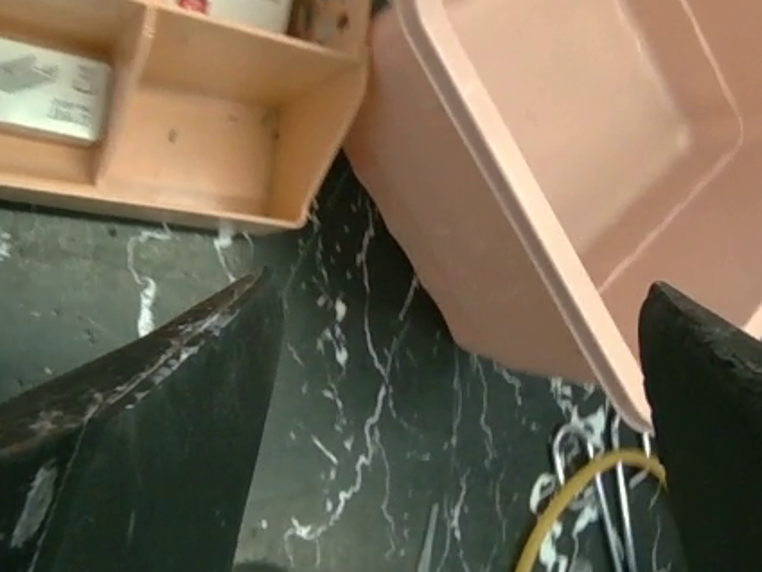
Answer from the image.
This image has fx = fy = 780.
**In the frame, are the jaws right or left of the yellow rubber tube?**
Left.

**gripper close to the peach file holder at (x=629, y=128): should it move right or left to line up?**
Right.

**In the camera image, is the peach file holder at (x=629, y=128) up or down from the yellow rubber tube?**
Up.

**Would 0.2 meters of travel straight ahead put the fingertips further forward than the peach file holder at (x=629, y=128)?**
No.

